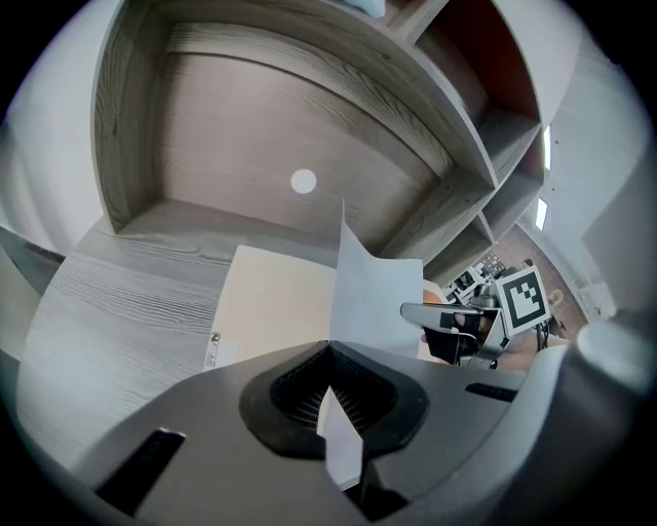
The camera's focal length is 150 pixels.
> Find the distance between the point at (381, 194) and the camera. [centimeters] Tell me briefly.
That's 33.3 centimeters.
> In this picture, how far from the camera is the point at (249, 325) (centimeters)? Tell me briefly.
16.9 centimeters, roughly.
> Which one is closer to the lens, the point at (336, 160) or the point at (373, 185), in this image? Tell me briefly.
Should be the point at (336, 160).
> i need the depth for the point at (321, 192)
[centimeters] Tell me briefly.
Somewhere near 30.7 centimeters.
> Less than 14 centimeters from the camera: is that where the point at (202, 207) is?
No.
